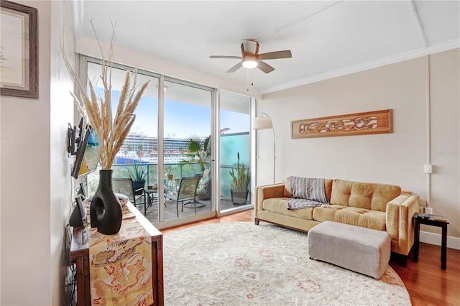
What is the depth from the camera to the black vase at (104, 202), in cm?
120.7
